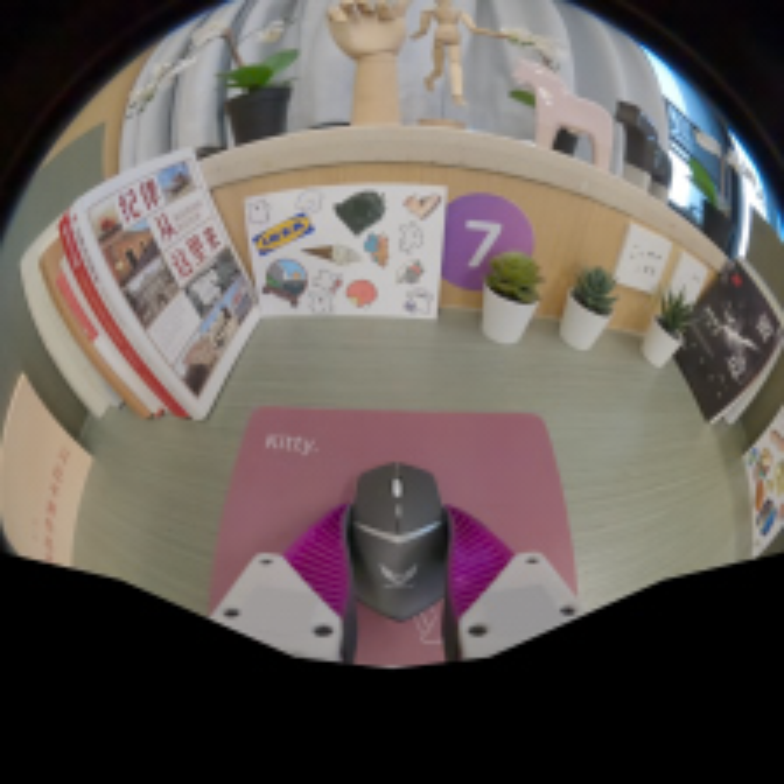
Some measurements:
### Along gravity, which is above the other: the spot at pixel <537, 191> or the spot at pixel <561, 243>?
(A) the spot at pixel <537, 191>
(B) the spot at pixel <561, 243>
(A) the spot at pixel <537, 191>

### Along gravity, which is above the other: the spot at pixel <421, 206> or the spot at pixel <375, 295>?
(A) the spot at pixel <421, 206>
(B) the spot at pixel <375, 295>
(A) the spot at pixel <421, 206>

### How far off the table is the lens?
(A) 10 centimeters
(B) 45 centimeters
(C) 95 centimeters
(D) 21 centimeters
(D) 21 centimeters

